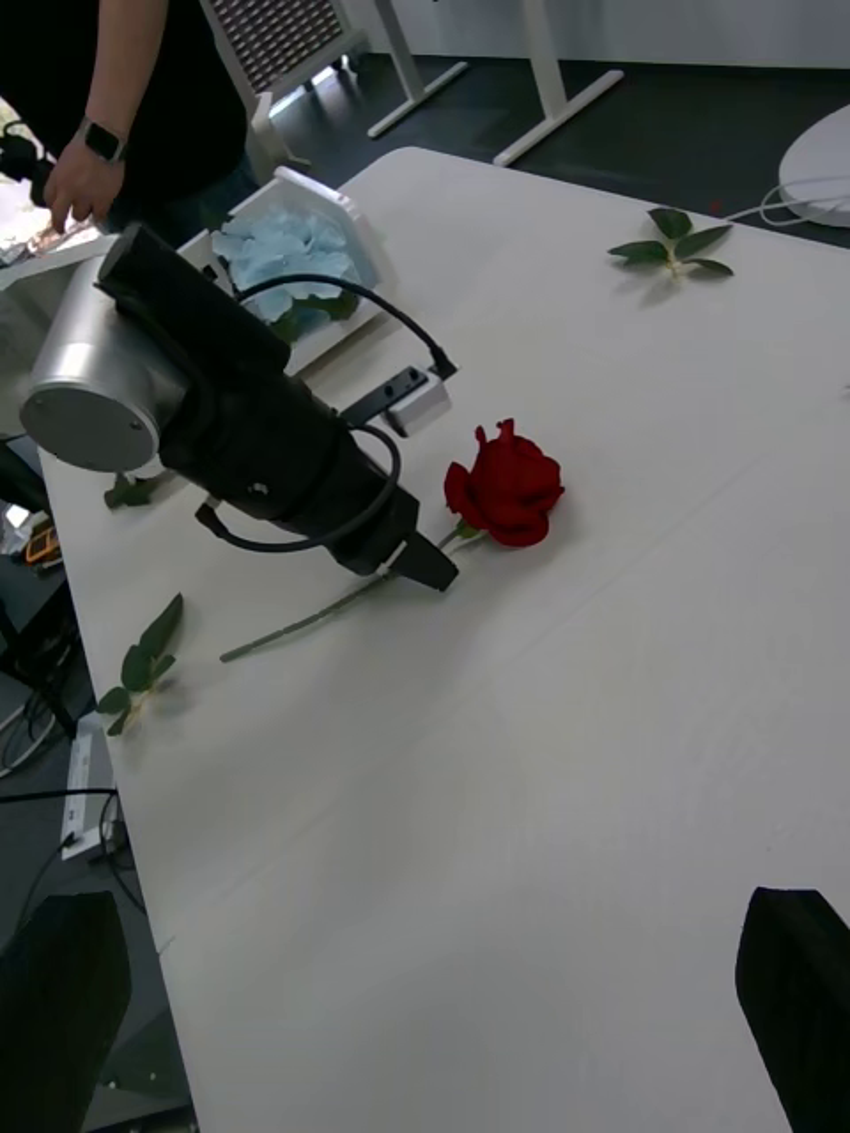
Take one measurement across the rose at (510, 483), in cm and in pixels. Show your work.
Physical size ≈ 7.4 cm
Edge pixels: (477, 530), (536, 447)
Apparent size = √((536 - 477)² + (530 - 447)²) = 102 px
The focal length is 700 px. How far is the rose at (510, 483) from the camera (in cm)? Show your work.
Distance = focal length × physical size / apparent size = 700 × 7.4 / 102 = 50.8 cm
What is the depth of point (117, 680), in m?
0.619
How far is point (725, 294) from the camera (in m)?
0.581
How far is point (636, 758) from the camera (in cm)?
39.0
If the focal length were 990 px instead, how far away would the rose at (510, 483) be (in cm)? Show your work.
Distance = focal length × physical size / apparent size = 990 × 7.4 / 102 = 71.8 cm
